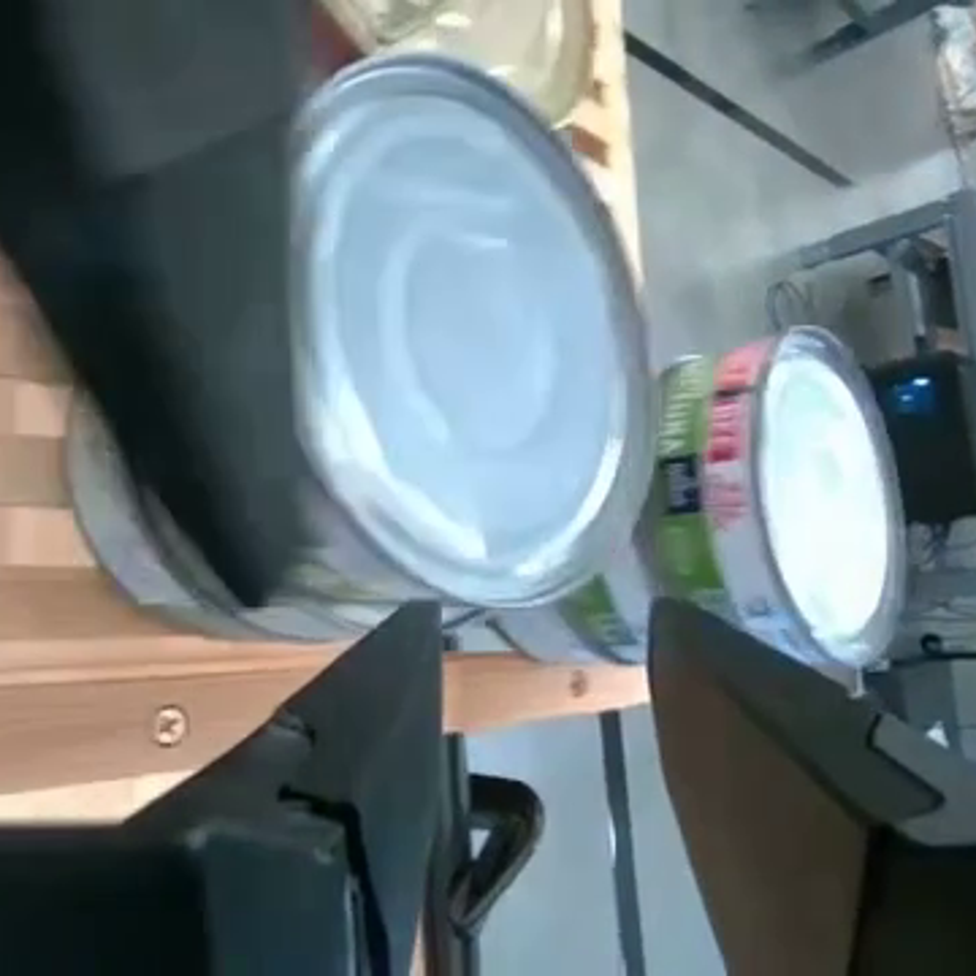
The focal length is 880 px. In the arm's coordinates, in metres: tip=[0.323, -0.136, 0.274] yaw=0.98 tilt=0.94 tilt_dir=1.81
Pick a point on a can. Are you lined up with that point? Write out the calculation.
Can: pixel (779, 511)
Spot straight below the gripper: (131, 682)
Gap right in the picture ≈ 0.103 m
Gap up in the picture ≈ 0.039 m
Picture right, in the arm's axes = (cos(yaw), sin(yaw)) = (cos(0.98), sin(0.98)) = (0.557, 0.830)
Picture up, in the arm's axes = (-sin(yaw), cos(yaw)) = (-0.830, 0.557)
Move = gap right × picture right + gap up × picture up = 0.103 × (0.557, 0.830) + 0.039 × (-0.830, 0.557) = (0.025, 0.107) m
Target = tip + move = (0.323, -0.136) + (0.025, 0.107) = (0.348, -0.029) m
Length of the move = √(0.025² + 0.107²) = 0.110 m
Lined up (within 0.02 m)? 0.110 ≥ 0.02, so no
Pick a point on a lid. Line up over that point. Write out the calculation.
Lid: pixel (473, 378)
Spot straight below the gripper: (131, 682)
Gap right in the picture ≈ 0.010 m
Gap up in the picture ≈ 0.046 m
Picture right, in the arm's axes = (cos(yaw), sin(yaw)) = (cos(0.98), sin(0.98)) = (0.557, 0.830)
Picture up, in the arm's axes = (-sin(yaw), cos(yaw)) = (-0.830, 0.557)
Move = gap right × picture right + gap up × picture up = 0.010 × (0.557, 0.830) + 0.046 × (-0.830, 0.557) = (-0.033, 0.034) m
Target = tip + move = (0.323, -0.136) + (-0.033, 0.034) = (0.290, -0.102) m
Length of the move = √((-0.033)² + 0.034²) = 0.047 m
Lined up already (within 0.02 m)? 0.047 ≥ 0.02, so no
